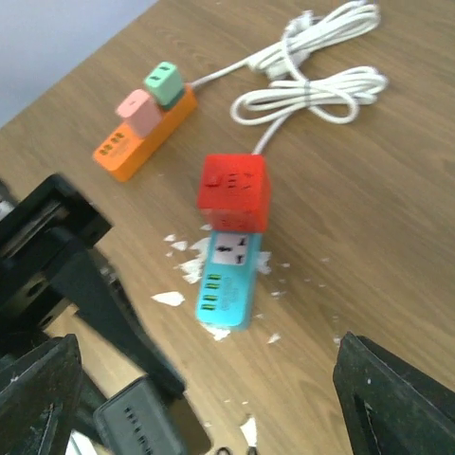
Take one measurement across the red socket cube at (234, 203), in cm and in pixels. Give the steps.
Real size ≈ 7.7 cm
Edge pixels: (234, 154), (234, 230)
Size in pixels = 230 - 154 = 76 px
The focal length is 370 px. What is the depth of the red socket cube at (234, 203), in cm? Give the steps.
Distance from the camera = focal length × real size / size in pixels = 370 × 7.7 / 76 = 37.5 cm
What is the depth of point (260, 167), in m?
0.349
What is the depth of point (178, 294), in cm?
41.8
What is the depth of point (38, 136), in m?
0.585
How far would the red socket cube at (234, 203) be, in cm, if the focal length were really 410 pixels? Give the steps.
Distance from the camera = focal length × real size / size in pixels = 410 × 7.7 / 76 = 41.5 cm
